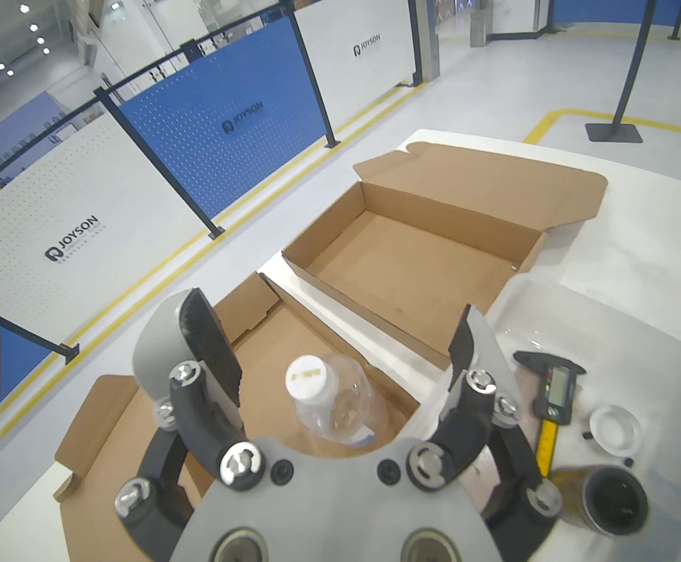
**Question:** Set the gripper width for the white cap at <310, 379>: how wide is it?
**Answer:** 3.5 centimeters.

